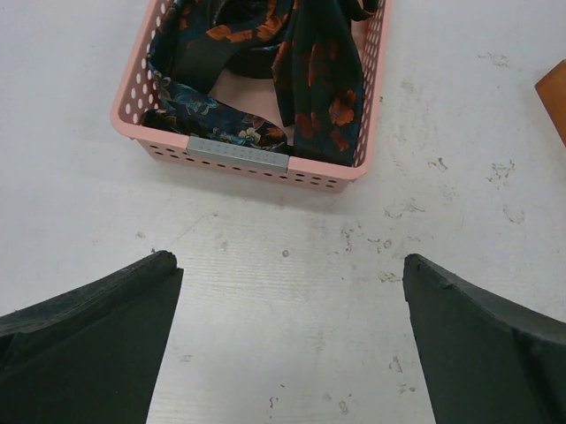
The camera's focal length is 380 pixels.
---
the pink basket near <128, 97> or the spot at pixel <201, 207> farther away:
spot at pixel <201, 207>
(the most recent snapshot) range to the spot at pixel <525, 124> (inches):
16.3
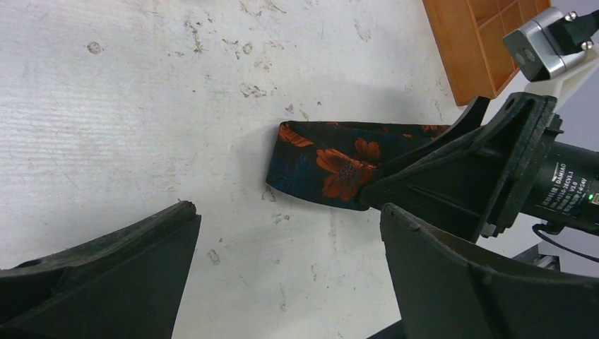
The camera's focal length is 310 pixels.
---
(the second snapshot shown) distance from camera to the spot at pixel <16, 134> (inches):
5.9
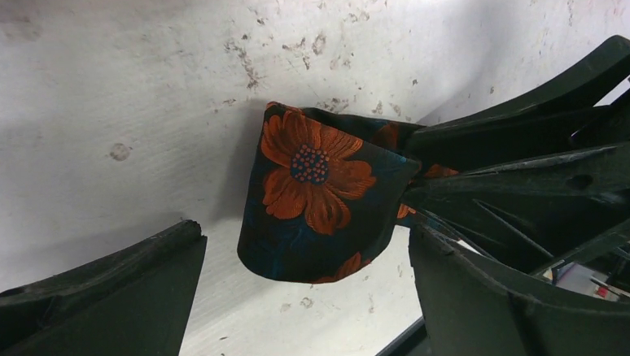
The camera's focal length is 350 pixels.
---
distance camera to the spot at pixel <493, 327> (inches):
2.9
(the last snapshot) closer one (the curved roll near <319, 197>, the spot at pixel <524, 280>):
spot at pixel <524, 280>
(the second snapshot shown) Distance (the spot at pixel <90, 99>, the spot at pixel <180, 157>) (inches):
2.3
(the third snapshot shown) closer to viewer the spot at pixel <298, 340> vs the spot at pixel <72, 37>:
spot at pixel <72, 37>
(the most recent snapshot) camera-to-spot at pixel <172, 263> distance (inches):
4.5
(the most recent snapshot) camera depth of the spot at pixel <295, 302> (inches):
8.6
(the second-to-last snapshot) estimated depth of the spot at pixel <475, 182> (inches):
7.7
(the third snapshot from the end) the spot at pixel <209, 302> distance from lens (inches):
13.7
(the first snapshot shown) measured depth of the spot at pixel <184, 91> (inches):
13.5
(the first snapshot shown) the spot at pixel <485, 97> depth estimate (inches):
16.6
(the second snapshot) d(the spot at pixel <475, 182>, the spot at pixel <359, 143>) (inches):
4.1
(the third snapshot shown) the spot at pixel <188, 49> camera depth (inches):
5.3
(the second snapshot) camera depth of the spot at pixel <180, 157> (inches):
7.7
